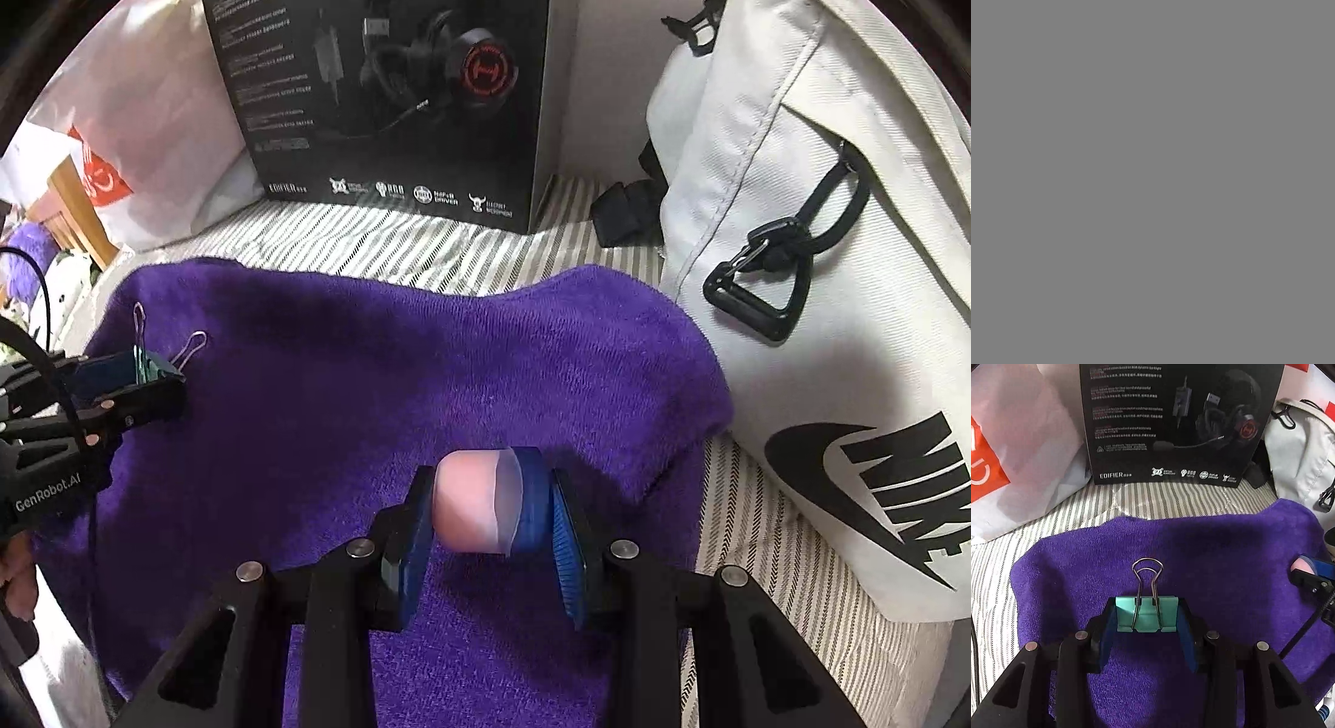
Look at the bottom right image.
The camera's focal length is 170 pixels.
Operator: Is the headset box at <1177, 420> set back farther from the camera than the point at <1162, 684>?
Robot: yep
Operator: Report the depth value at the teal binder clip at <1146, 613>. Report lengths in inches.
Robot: 4.2 inches
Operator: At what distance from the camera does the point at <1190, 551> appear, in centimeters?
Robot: 14.5 centimeters
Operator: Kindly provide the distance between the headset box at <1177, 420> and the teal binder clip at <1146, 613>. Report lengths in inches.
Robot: 7.2 inches
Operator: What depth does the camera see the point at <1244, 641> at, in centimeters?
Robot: 11.4 centimeters
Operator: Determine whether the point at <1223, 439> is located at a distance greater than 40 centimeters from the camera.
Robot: nope
